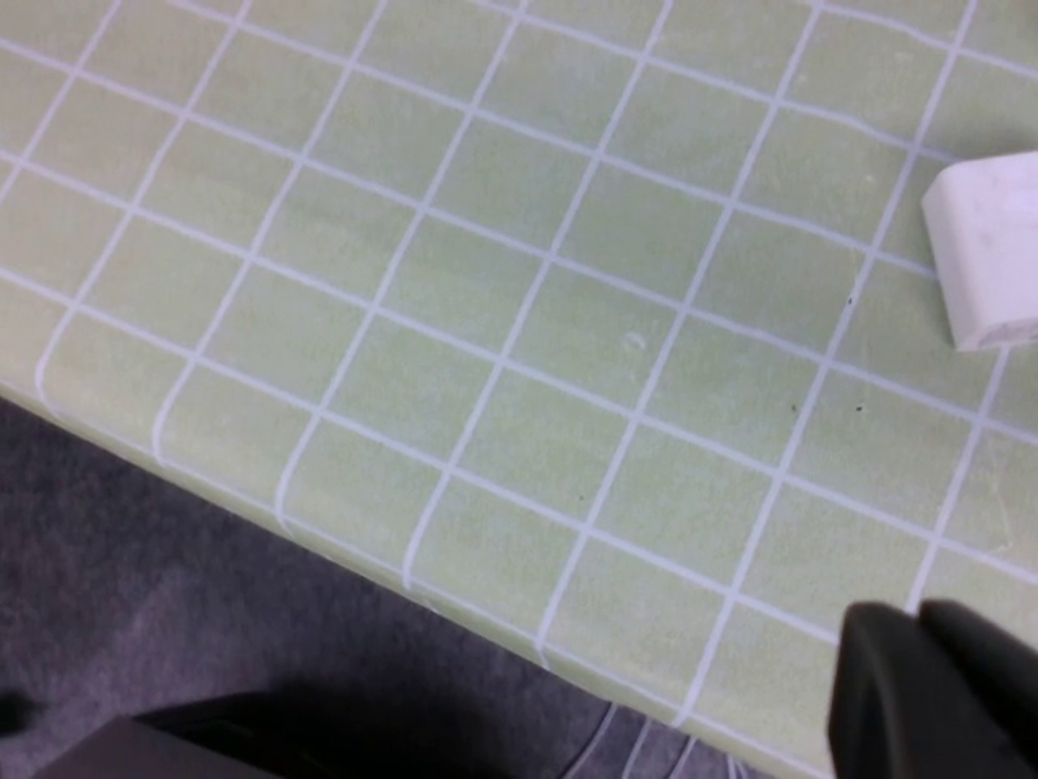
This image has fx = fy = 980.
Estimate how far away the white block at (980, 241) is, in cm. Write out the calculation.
Actual size: about 5.9 cm
Endpoints: (980, 161), (980, 348)
Apparent size = 348 - 161 = 187 px
Distance from the camera = focal length * actual size / apparent size = 980 * 5.9 / 187 = 30.9 cm
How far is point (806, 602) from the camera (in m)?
0.32
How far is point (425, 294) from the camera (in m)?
0.36
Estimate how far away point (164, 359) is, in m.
0.36
